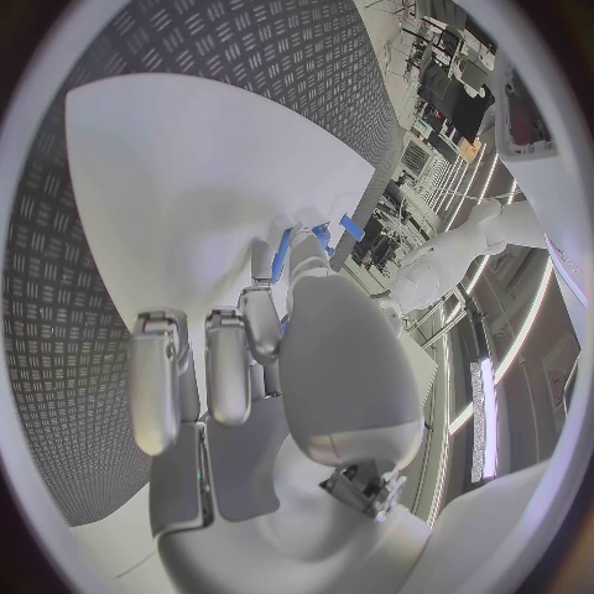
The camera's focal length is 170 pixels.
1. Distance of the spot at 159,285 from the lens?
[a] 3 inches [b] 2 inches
[a] 3 inches
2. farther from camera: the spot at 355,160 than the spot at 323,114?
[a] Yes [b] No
[a] Yes
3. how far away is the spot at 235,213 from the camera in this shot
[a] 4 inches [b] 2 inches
[a] 4 inches
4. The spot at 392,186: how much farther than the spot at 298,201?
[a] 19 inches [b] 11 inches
[a] 19 inches
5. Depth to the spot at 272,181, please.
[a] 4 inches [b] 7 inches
[a] 4 inches
